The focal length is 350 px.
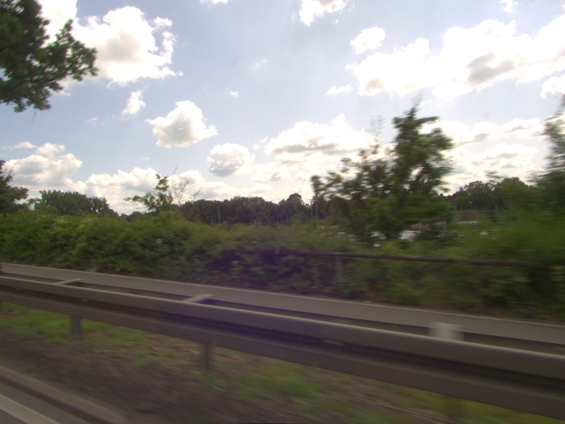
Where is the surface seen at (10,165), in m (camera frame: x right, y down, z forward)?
(-16.31, -2.68, 20.07)

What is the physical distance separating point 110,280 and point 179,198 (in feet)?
31.7

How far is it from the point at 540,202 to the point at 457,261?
13.3 ft

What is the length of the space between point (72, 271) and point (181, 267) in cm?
375

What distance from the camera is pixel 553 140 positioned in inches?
340

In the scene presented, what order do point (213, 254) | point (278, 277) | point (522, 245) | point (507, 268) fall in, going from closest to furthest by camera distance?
point (507, 268)
point (522, 245)
point (278, 277)
point (213, 254)

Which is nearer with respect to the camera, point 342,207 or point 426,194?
point 426,194

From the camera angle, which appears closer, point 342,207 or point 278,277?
point 278,277

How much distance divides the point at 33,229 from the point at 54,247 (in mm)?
1418

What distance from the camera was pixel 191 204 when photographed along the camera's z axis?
1751cm

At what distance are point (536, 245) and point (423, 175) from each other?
10.4ft

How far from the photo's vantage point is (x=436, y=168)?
28.0 feet

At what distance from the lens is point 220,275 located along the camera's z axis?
25.5 feet

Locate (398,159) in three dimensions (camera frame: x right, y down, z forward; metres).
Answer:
(3.06, -1.34, 9.39)

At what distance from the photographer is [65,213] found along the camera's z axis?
12.3 m

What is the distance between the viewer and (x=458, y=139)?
24.7ft

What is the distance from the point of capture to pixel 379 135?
372 inches

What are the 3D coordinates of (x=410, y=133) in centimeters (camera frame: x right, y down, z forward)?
(327, -194, 909)

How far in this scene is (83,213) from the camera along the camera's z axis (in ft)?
40.1

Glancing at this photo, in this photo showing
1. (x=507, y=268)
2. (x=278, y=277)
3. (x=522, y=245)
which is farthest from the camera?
(x=278, y=277)

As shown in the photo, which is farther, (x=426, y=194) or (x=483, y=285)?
(x=426, y=194)

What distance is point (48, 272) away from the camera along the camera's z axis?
31.0ft

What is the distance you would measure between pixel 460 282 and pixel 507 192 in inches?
162
